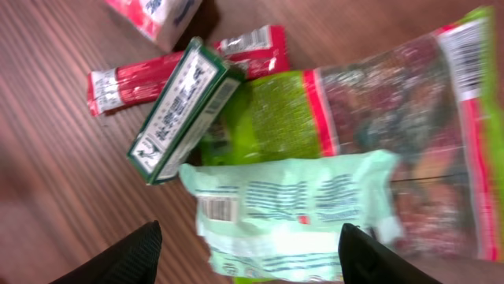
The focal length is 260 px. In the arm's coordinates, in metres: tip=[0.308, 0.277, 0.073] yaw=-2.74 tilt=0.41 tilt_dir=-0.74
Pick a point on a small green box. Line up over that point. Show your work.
Small green box: pixel (203, 82)
Where the gripper would land: (265, 196)
Offset right in the picture ≈ -0.036 m
Offset up in the picture ≈ 0.065 m
Picture right, in the arm's axes = (cos(yaw), sin(yaw)) = (cos(-2.74), sin(-2.74)) = (-0.920, -0.391)
Picture up, in the arm's axes = (-sin(yaw), cos(yaw)) = (0.391, -0.920)
Move = offset right * picture right + offset up * picture up = -0.036 * (-0.920, -0.391) + 0.065 * (0.391, -0.920) = (0.059, -0.046) m
Goal = tip + move = (0.308, 0.277) + (0.059, -0.046) = (0.367, 0.231) m
Distance to move = sqrt(0.059^2 + (-0.046)^2) = 0.075 m
Lined up already (within 0.02 m)? 0.075 >= 0.02, so no
